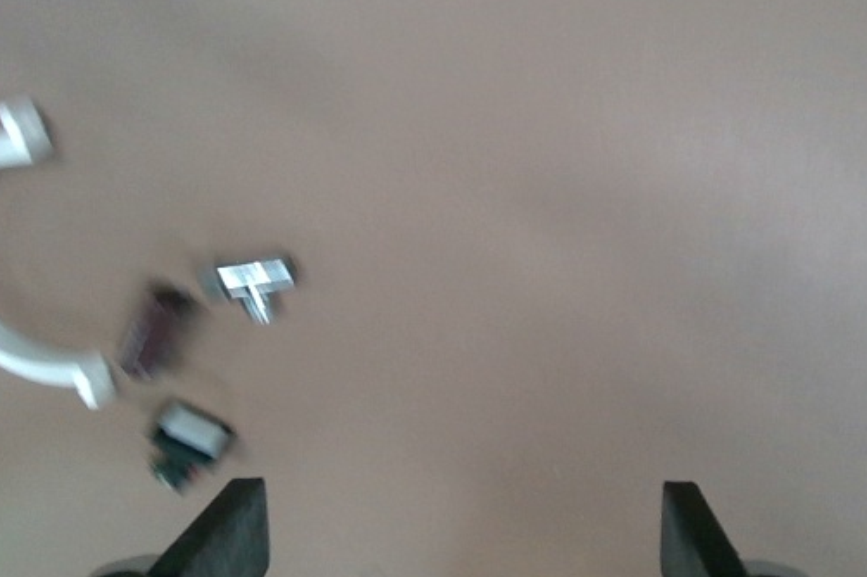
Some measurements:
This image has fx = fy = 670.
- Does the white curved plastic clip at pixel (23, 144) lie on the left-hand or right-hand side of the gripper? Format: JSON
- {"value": "left"}
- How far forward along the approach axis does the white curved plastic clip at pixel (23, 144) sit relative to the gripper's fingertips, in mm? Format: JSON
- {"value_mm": 246}
